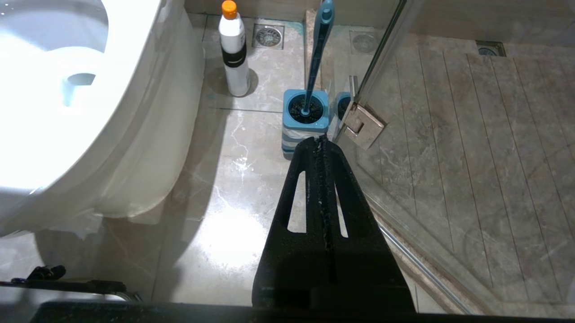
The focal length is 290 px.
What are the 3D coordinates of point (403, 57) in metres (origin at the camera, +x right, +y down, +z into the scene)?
(0.138, -0.129, 0.356)

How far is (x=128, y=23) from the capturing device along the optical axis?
1.347ft

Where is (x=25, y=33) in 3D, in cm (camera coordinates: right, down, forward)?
(-46.9, -22.6, 50.1)

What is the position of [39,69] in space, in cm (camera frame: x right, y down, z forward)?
(-47.5, -17.5, 53.4)

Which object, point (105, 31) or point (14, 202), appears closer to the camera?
point (14, 202)

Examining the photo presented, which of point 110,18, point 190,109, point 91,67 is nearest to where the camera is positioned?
point 110,18

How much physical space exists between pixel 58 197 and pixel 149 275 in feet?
1.260

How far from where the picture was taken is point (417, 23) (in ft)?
1.024

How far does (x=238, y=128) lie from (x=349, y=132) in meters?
0.369

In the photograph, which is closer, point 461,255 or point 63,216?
point 63,216

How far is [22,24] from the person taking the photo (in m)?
0.493

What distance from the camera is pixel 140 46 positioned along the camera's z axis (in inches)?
15.52

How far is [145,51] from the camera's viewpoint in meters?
0.396

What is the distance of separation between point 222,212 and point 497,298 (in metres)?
0.651

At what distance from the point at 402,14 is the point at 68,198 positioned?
452 mm

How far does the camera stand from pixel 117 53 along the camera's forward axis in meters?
0.386

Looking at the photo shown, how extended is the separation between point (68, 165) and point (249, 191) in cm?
44.5

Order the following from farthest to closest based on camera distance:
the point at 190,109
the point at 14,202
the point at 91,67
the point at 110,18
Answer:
the point at 190,109 > the point at 91,67 > the point at 110,18 > the point at 14,202

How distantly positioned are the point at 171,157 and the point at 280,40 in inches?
20.14

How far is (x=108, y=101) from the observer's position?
1.160 ft

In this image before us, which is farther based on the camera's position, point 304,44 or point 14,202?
point 304,44

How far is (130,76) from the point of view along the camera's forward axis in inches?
14.63

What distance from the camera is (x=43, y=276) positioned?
50.1 centimetres
